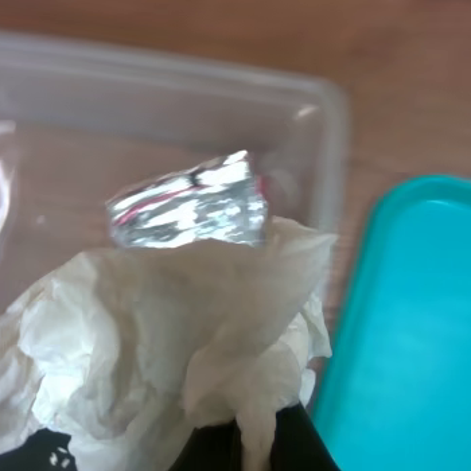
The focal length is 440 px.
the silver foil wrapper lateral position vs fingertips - Left 3.4 centimetres
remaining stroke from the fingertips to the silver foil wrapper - 19.5 centimetres
